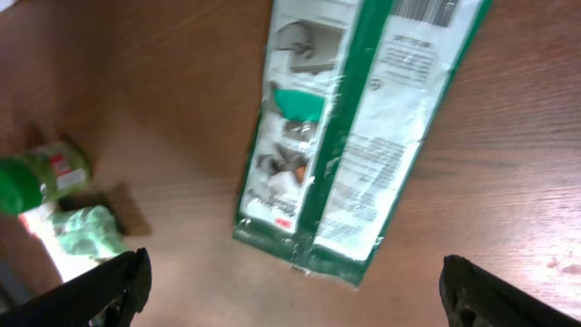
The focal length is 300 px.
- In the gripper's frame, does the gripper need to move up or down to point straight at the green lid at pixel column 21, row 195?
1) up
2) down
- 2
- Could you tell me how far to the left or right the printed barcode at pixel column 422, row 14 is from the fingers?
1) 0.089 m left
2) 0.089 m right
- 2
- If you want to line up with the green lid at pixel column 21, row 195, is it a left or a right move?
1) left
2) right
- 1
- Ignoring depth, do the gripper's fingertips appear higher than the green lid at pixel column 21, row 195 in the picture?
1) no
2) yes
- 1
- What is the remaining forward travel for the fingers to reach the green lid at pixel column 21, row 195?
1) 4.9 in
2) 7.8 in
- 2
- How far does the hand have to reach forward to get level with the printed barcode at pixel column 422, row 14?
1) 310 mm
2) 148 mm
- 2
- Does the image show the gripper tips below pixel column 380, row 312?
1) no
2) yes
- 1
